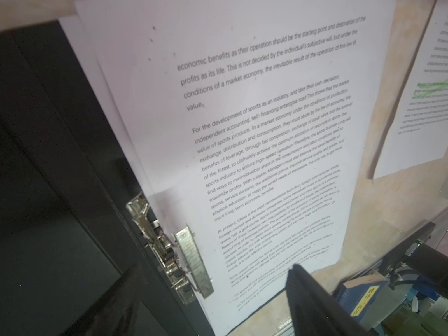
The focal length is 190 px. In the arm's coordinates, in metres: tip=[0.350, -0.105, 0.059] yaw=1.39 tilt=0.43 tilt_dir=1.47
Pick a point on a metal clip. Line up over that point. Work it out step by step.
Metal clip: pixel (171, 256)
Going straight down, the gripper lands at: (194, 235)
Error right in the picture ≈ -0.013 m
Error up in the picture ≈ -0.028 m
Picture right, in the arm's axes = (cos(yaw), sin(yaw)) = (cos(1.39), sin(1.39)) = (0.180, 0.984)
Picture up, in the arm's axes = (-sin(yaw), cos(yaw)) = (-0.984, 0.180)
Move = error right × picture right + error up × picture up = -0.013 × (0.180, 0.984) + (-0.028) × (-0.984, 0.180) = (0.025, -0.018) m
New position = tip + move = (0.350, -0.105) + (0.025, -0.018) = (0.375, -0.123) m
Distance to move = √(0.025² + (-0.018)²) = 0.031 m
Lined up before moving (within 0.02 m)? 0.031 ≥ 0.02, so no
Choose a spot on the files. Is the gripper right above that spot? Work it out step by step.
Files: pixel (243, 146)
Going straight down, the gripper lands at: (194, 235)
Error right in the picture ≈ 0.046 m
Error up in the picture ≈ 0.042 m
Picture right, in the arm's axes = (cos(yaw), sin(yaw)) = (cos(1.39), sin(1.39)) = (0.180, 0.984)
Picture up, in the arm's axes = (-sin(yaw), cos(yaw)) = (-0.984, 0.180)
Move = error right × picture right + error up × picture up = 0.046 × (0.180, 0.984) + 0.042 × (-0.984, 0.180) = (-0.033, 0.053) m
New position = tip + move = (0.350, -0.105) + (-0.033, 0.053) = (0.317, -0.052) m
Distance to move = √((-0.033)² + 0.053²) = 0.062 m
Lined up (within 0.02 m)? 0.062 ≥ 0.02, so no
